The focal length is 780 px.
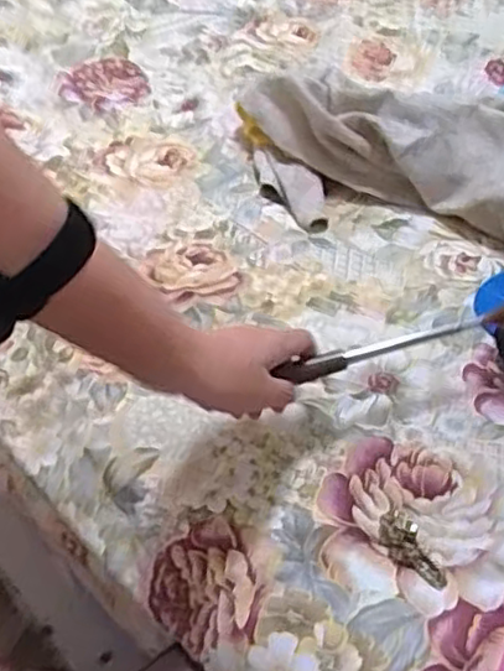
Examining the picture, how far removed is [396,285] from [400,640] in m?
0.301

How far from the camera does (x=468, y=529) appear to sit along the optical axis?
51.4 cm

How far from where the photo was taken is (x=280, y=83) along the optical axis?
75.2 cm

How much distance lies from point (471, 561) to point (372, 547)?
0.065 metres

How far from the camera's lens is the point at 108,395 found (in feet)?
1.964

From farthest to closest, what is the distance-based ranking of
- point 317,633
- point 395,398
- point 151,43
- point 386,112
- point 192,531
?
point 151,43 → point 386,112 → point 395,398 → point 192,531 → point 317,633

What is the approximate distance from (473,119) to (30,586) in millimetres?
815

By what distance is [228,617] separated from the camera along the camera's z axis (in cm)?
49.7

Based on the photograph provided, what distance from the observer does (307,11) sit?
100.8cm

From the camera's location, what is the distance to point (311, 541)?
0.510m

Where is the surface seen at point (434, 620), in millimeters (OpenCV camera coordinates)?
(111, 172, 467)

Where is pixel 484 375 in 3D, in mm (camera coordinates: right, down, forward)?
(180, 31, 586)

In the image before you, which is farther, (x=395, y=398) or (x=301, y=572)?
(x=395, y=398)

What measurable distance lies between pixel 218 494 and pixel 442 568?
0.156 metres

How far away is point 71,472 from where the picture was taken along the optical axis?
59.3 centimetres

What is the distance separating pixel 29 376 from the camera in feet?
2.125

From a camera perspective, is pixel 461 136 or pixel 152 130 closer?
pixel 461 136

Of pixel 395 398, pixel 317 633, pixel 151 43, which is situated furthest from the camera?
pixel 151 43

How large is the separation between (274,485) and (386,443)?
0.085 metres

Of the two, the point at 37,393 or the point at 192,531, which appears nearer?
the point at 192,531

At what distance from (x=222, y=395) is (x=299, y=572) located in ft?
0.415

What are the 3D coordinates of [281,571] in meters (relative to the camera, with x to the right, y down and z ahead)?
(0.021, 0.149, 0.500)

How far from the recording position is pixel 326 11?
1.007m
